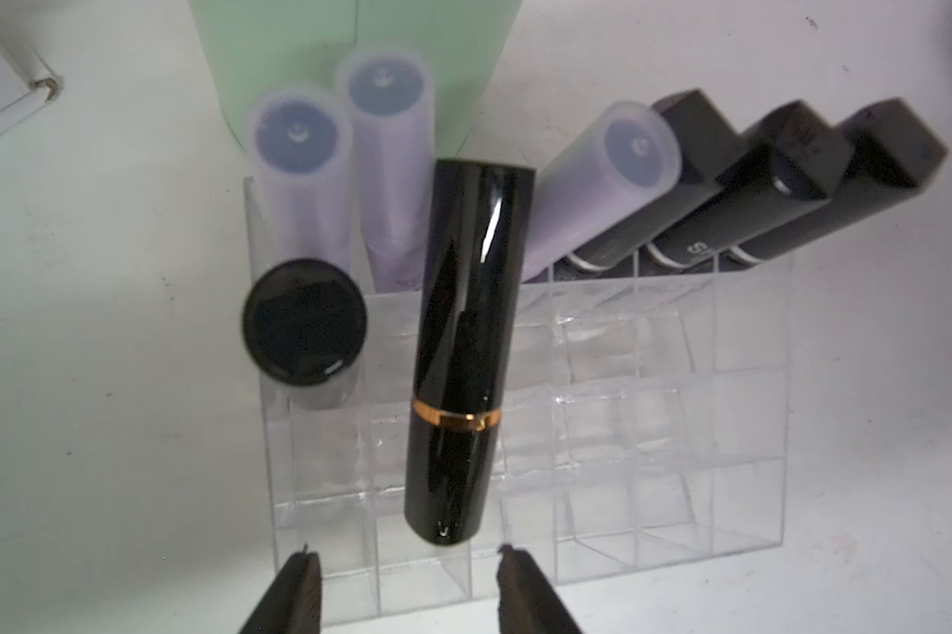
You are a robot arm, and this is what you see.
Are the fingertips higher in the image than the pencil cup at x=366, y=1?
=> no
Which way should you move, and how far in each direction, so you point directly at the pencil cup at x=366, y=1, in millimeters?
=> left by 9 mm, up by 96 mm
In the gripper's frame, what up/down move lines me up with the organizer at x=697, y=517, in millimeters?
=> down by 56 mm
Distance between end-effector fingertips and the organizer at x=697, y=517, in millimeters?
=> roughly 133 mm
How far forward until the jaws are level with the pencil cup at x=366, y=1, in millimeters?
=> roughly 41 mm
